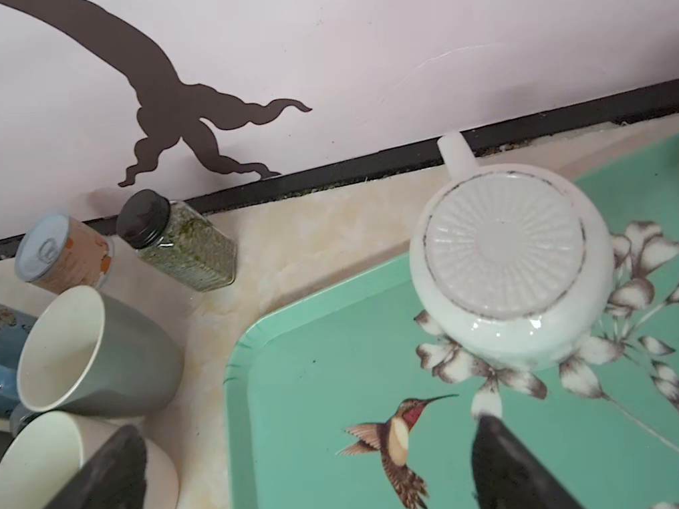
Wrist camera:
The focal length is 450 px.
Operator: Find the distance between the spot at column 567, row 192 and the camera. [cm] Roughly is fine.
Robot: approx. 22 cm
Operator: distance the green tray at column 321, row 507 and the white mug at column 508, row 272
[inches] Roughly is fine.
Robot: approx. 7 in
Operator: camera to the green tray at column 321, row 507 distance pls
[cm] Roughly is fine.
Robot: approx. 31 cm
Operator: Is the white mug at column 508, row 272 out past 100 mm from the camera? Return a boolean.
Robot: true
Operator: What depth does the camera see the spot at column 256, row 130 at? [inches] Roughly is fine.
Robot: approx. 16 in
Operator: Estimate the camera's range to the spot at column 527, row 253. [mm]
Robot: approx. 220 mm
